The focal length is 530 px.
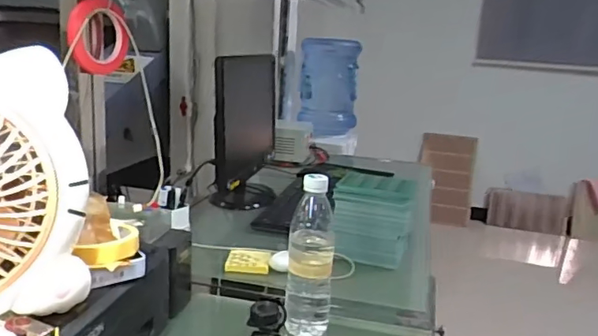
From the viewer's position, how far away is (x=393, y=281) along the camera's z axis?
39.34 inches

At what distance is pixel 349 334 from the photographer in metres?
0.76

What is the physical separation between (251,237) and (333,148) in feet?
2.23

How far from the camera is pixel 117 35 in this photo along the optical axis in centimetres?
85.4

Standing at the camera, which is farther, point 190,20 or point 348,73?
point 348,73

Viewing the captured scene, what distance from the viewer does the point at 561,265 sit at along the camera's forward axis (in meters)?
2.38

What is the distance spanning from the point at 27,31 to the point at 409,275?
1.84 m

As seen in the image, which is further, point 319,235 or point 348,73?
point 348,73

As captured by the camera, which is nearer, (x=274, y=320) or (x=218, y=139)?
(x=274, y=320)

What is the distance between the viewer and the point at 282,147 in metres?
1.67

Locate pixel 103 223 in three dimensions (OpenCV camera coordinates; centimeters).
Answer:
(-23.3, 6.6, 63.8)

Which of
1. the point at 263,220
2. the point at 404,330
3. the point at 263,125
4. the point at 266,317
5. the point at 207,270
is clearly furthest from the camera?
the point at 263,125

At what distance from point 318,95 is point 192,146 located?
0.50m

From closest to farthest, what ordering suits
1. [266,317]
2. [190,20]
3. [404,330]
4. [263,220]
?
[266,317] < [404,330] < [263,220] < [190,20]

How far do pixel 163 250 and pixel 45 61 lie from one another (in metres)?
0.30

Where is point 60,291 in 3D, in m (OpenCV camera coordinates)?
(-0.223, 0.115, 0.498)

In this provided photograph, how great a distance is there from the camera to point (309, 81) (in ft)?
6.44

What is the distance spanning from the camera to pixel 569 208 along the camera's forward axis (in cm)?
231.3

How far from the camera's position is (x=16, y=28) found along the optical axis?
2.07 m

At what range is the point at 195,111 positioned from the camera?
5.750 feet

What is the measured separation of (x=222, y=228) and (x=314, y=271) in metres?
0.69

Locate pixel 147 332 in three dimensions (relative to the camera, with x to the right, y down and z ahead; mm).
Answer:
(-188, 203, 659)

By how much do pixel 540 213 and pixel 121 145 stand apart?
1.77 metres
